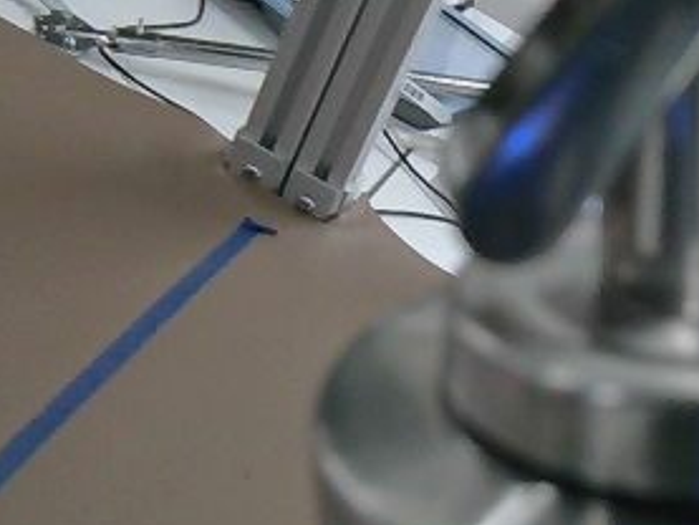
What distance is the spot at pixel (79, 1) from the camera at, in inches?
Approximately 37.2 inches.

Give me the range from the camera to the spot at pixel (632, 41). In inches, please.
Estimated at 5.7 inches.

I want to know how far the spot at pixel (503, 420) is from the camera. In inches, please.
The camera is 6.4 inches from the spot at pixel (503, 420).

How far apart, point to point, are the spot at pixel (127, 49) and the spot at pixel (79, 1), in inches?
Best guess: 3.3 inches.

